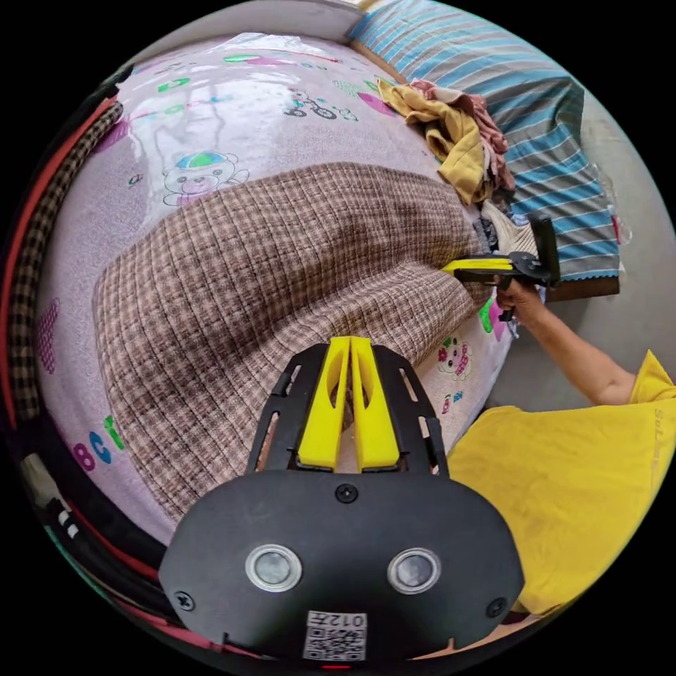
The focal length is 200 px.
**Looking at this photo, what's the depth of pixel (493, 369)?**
45.4 cm

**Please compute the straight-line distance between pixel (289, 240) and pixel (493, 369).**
57.9 cm

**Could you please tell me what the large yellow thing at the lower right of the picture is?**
It is a yellow garment worn by a person.

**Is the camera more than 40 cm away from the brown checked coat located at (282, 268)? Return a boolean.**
false

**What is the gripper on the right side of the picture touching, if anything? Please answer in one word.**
Cloth

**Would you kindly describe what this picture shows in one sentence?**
A black gripper with yellow jaws is in front of a brown checked cloth spread over a pale, cartoon-patterned surface, while a person in yellow holds a second gripper at the cloth's right edge near a pile of clothes.

